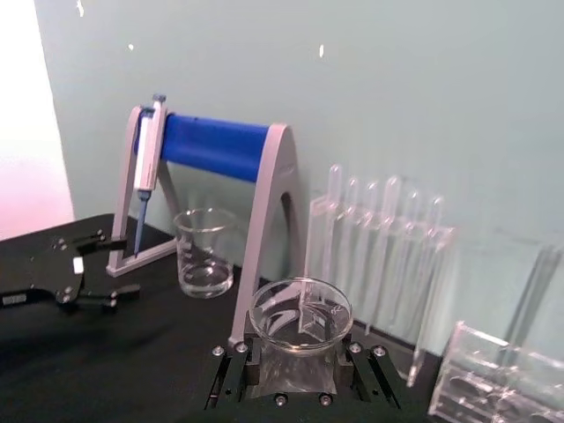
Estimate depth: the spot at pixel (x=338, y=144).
Looking through the camera, the spot at pixel (x=338, y=144) is about 451 mm away.
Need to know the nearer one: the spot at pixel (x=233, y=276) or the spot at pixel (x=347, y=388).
Between the spot at pixel (x=233, y=276) and the spot at pixel (x=347, y=388), the one more in the foreground is the spot at pixel (x=347, y=388).
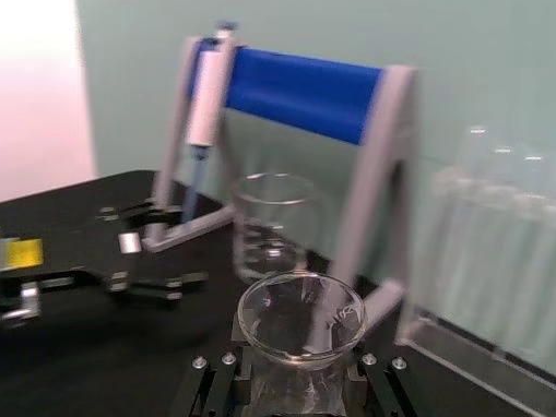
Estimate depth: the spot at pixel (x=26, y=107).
Looking through the camera, the spot at pixel (x=26, y=107) is about 893 mm away.
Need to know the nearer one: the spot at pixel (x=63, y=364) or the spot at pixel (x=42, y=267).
Between the spot at pixel (x=63, y=364) and the spot at pixel (x=42, y=267), the one more in the foreground is the spot at pixel (x=42, y=267).
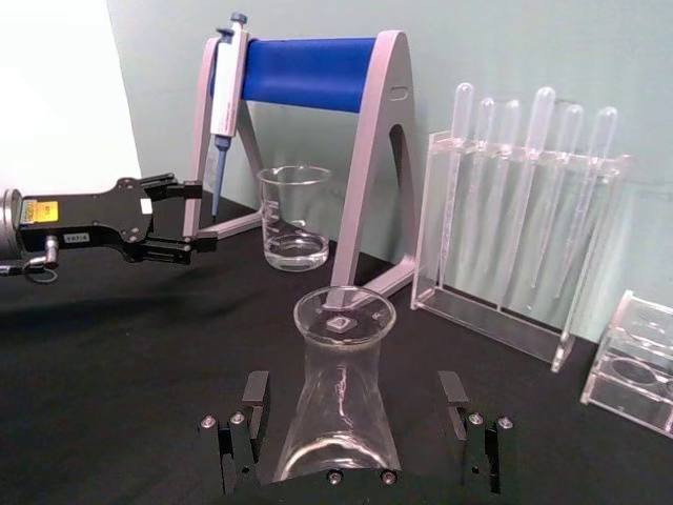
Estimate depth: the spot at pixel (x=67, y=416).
Looking through the camera, the spot at pixel (x=67, y=416) is about 311 mm away.
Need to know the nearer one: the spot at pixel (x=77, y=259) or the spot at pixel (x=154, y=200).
Between the spot at pixel (x=77, y=259) and the spot at pixel (x=154, y=200), the one more in the foreground is the spot at pixel (x=154, y=200).
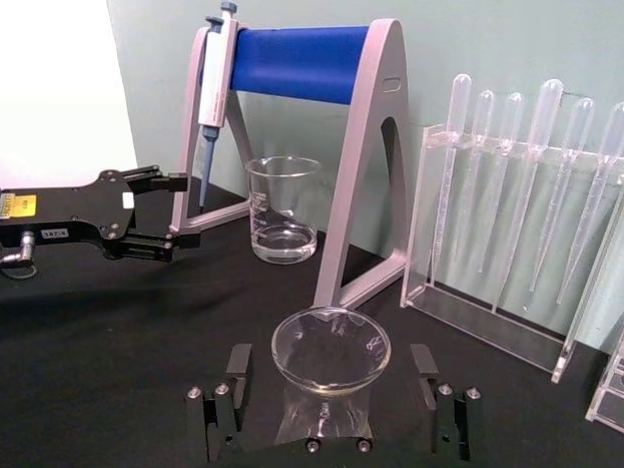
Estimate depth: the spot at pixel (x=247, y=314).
Looking through the camera, the spot at pixel (x=247, y=314) is about 401 mm away.
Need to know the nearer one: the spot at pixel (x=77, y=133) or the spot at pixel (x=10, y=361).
Between the spot at pixel (x=77, y=133) and the spot at pixel (x=10, y=361), the one more in the foreground is the spot at pixel (x=10, y=361).
